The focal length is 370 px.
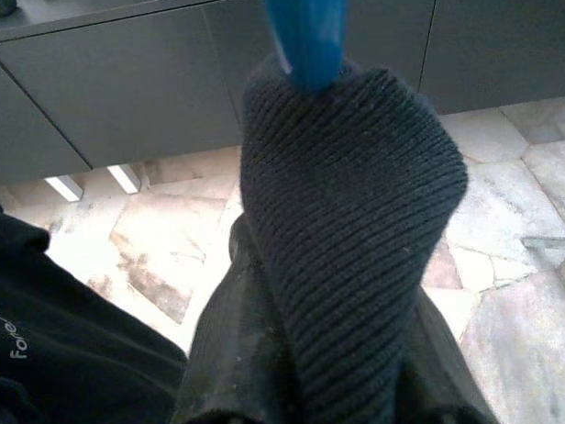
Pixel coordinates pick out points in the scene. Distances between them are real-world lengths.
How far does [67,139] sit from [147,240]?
314 millimetres

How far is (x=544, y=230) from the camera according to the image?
0.836m

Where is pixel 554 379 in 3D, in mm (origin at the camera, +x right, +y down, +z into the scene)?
(499, 307, 671)

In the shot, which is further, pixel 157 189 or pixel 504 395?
pixel 157 189

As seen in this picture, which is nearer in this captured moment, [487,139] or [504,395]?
[504,395]

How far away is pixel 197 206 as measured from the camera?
1.006 meters

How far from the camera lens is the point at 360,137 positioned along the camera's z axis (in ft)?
0.202

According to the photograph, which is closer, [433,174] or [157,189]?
[433,174]

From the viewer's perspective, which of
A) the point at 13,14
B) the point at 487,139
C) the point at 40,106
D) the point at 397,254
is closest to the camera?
the point at 397,254

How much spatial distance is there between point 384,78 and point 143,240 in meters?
0.985

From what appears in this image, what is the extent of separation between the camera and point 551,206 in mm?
865

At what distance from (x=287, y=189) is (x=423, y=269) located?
0.086 ft

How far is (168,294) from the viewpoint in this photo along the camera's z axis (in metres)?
0.879

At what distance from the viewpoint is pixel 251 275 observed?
67mm

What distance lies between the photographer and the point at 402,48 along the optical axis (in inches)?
24.86

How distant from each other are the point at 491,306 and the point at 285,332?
839 millimetres

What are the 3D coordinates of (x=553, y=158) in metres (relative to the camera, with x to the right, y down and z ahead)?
(0.695, -0.138, 0.933)

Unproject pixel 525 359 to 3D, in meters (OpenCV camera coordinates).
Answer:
(0.462, 0.281, 0.694)

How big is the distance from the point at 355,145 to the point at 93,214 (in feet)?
3.670

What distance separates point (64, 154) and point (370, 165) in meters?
0.921

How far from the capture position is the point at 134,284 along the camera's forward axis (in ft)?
2.958

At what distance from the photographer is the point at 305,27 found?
0.067 meters

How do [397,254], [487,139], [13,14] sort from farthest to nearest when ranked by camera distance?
[487,139], [13,14], [397,254]
